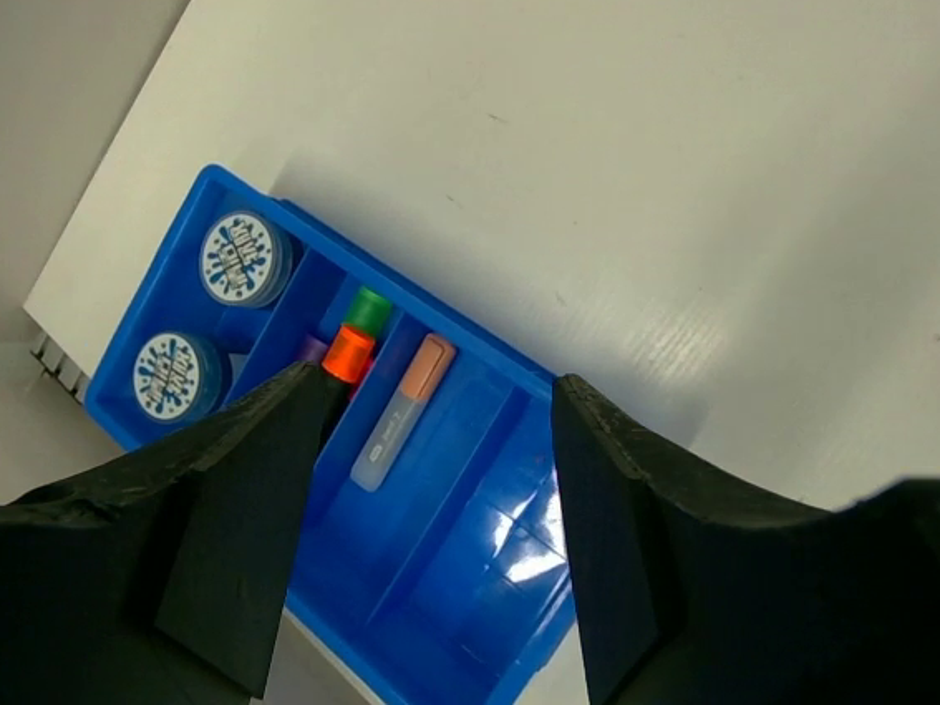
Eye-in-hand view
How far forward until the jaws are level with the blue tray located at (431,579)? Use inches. 2.2 inches
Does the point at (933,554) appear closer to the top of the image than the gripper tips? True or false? false
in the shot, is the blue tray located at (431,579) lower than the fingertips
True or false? true
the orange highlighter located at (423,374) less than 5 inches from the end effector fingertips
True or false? false
